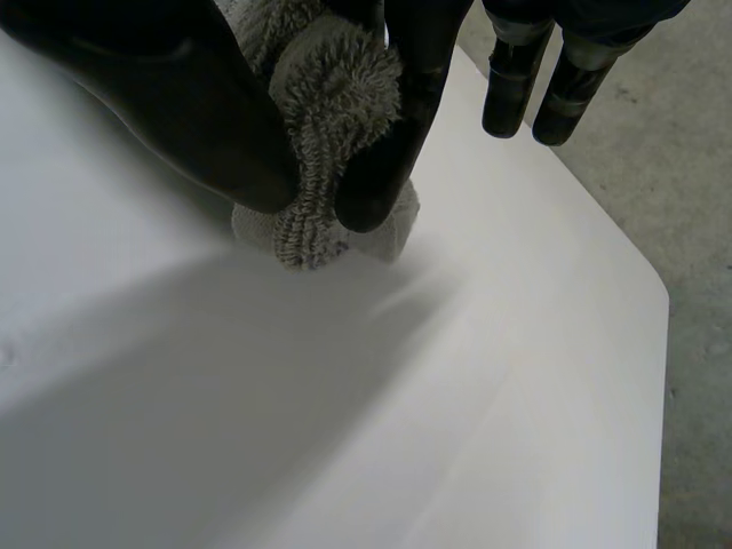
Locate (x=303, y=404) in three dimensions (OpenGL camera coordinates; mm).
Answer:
(-23, -53, -179)

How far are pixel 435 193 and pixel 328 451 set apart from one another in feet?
0.689

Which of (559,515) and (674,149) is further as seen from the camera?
(674,149)

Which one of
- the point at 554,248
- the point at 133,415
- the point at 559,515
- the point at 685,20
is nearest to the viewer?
the point at 133,415

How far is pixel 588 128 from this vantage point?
0.596 metres

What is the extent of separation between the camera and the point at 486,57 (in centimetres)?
63.7

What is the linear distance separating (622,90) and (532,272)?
0.367m

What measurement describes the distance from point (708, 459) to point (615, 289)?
0.396 meters

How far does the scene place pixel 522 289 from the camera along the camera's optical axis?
1.069 feet

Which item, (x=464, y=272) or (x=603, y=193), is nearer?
(x=464, y=272)

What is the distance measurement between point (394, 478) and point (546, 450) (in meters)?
0.108

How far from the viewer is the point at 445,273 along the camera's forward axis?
0.909ft

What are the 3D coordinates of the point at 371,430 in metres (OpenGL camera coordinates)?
(0.004, -0.067, -0.190)

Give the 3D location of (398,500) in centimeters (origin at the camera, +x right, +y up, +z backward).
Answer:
(1.5, -9.3, -18.2)

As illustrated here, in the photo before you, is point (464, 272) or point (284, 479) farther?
point (464, 272)

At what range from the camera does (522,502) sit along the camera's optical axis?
0.717ft

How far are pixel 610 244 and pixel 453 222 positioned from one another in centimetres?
32.2

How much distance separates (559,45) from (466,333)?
50.6 cm

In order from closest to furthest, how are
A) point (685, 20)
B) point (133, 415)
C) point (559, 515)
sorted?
point (133, 415), point (559, 515), point (685, 20)

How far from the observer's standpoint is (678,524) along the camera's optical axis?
0.702m

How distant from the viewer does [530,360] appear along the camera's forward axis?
282mm

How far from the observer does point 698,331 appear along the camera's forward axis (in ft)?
1.968

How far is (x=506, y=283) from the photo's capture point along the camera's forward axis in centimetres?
31.7
